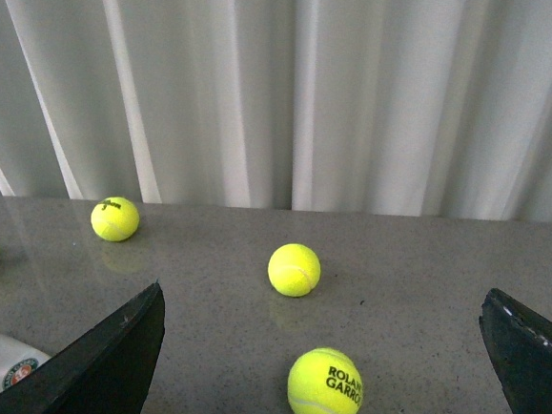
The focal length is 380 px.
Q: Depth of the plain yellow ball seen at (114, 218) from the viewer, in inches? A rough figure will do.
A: 22 inches
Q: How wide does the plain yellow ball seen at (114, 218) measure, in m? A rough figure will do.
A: 0.07 metres
